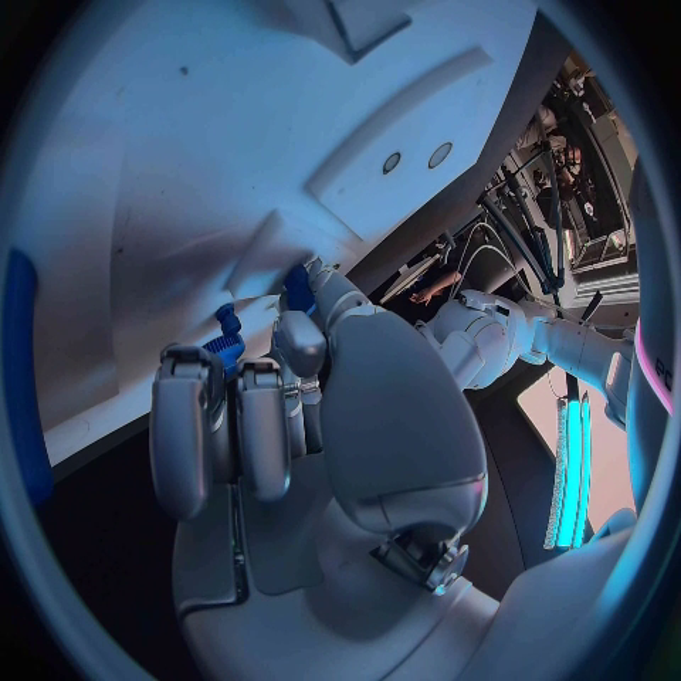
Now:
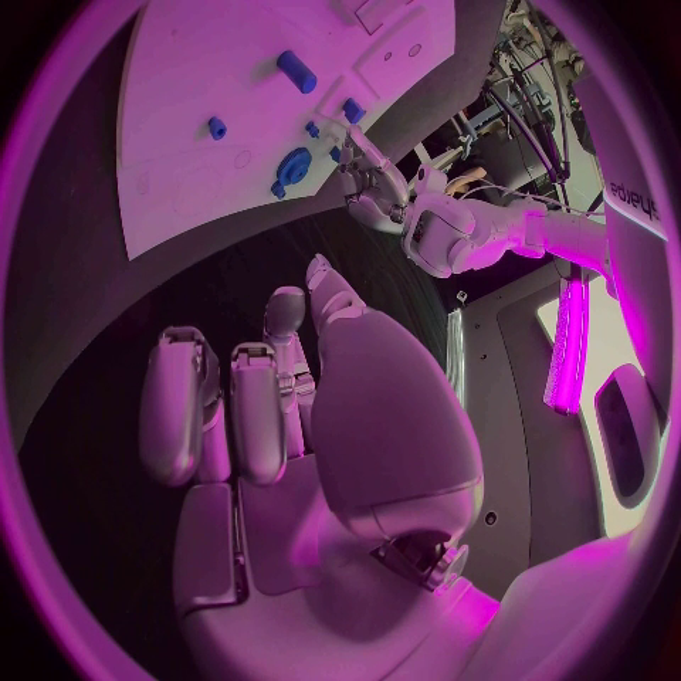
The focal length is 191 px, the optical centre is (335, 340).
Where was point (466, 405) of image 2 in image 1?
hidden
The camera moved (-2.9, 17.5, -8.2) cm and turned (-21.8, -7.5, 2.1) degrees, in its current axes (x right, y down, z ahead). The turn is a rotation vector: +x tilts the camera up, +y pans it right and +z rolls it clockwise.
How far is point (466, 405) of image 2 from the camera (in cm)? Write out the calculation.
Match in image 1: hidden, so can't triangulate
Depth by eye ≈ 140.4 cm
